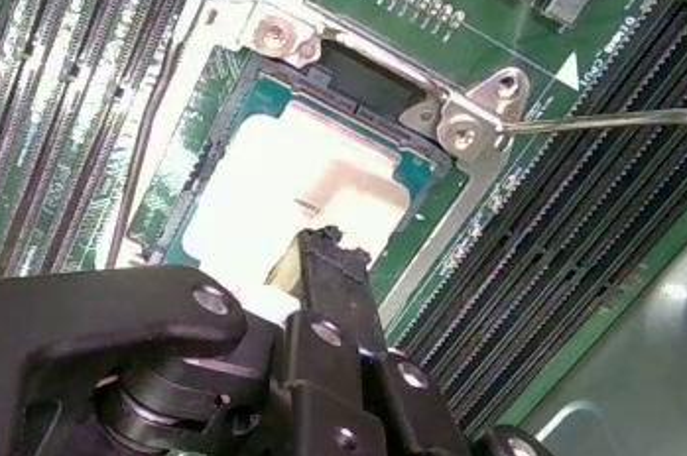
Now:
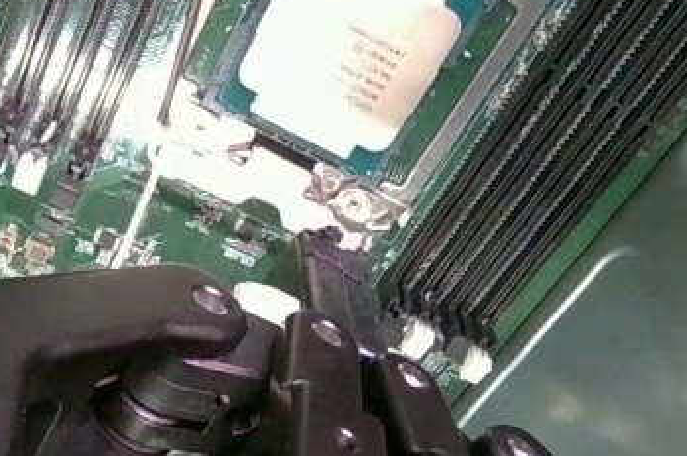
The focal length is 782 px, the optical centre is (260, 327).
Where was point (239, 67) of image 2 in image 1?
[182, 234]
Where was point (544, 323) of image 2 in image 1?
out of view
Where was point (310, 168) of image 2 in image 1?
hidden
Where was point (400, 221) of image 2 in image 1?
hidden
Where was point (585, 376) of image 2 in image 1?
out of view
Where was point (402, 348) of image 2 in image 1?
out of view
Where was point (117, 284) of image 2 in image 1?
on the gripper
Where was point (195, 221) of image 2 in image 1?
hidden
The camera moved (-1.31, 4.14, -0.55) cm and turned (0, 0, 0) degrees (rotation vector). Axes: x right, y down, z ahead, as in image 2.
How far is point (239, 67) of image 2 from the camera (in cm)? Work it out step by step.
Match in image 1: (182, 234)
Lens distortion: small
With the camera's turn undone = (182, 234) rotated by (0, 0, 0) degrees = (182, 234)
Shift in y = 234 - 67 = 167 px
Pixels from centre = 234 - 327 = -93 px
Depth = (focal length × move down - pixels from centre × move ahead) / shift = (782 × 4.14 - (-93) × (-0.55)) / 167 = (3237.48 - 51.15) / 167 = 3186.33 / 167 = 19.1 cm
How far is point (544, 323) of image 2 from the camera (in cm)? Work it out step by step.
Match in image 1: out of view, so can't triangulate
Depth by eye ≈ 23.1 cm
